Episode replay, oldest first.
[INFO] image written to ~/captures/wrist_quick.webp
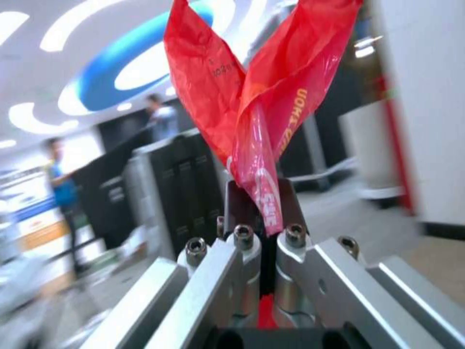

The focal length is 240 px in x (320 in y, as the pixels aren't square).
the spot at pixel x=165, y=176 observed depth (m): 1.37
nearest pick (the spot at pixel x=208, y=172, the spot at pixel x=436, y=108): spot at pixel x=436, y=108
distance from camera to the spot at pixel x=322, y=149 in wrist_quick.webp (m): 2.18
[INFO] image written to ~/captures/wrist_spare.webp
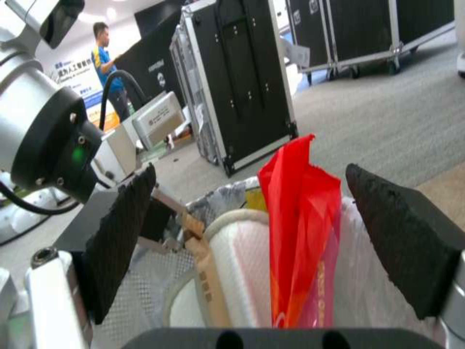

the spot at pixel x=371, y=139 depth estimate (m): 1.03
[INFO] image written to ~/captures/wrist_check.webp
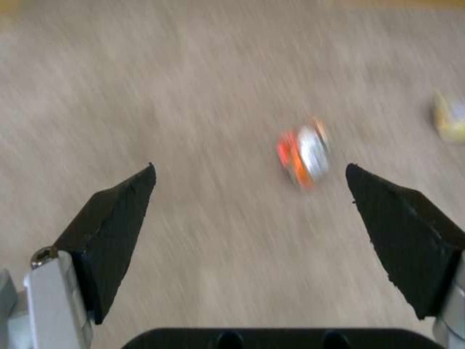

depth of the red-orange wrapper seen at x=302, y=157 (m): 0.35
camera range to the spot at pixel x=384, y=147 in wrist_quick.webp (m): 1.31
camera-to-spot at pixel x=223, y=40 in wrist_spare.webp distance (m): 1.21
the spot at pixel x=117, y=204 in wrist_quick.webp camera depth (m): 2.80
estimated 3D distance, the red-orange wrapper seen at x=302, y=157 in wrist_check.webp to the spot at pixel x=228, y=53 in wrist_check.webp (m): 0.24
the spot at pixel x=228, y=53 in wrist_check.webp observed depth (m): 0.48
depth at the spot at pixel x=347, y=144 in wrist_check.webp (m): 0.41
